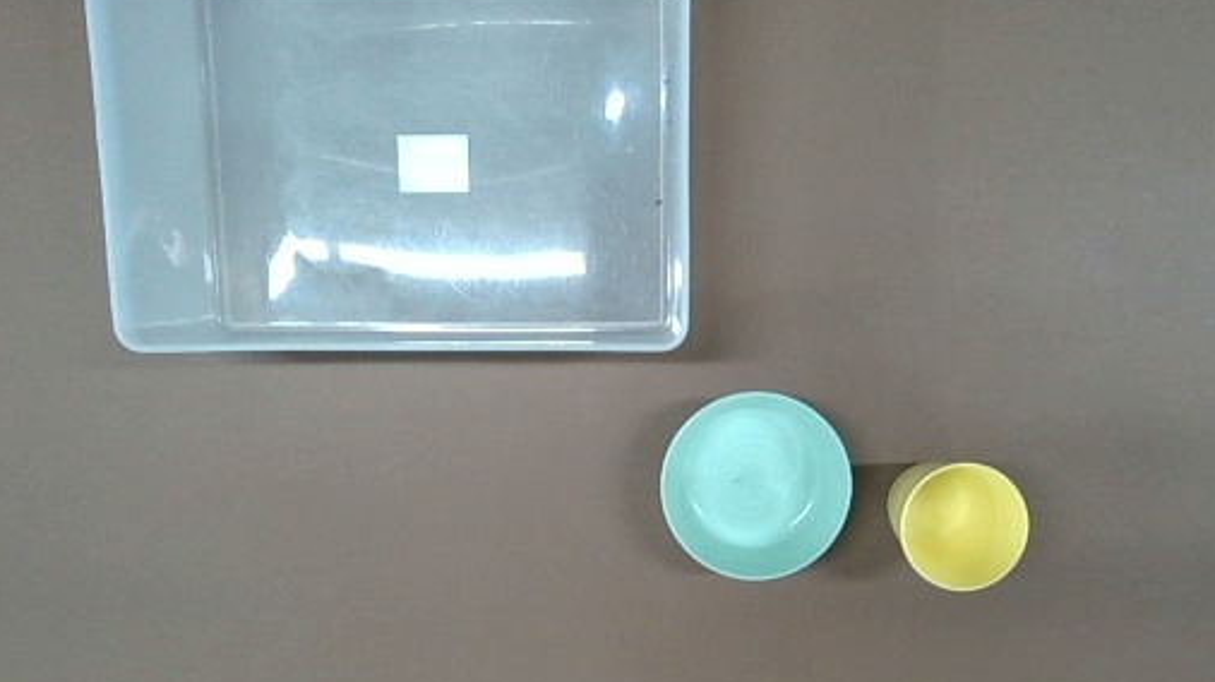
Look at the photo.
(1) With x increasing rightward, is the step dx from the image centre to the cup positive?
Solution: yes
(2) Pushing it toward the image centre, which direction does the cup go: left or right?
Solution: left
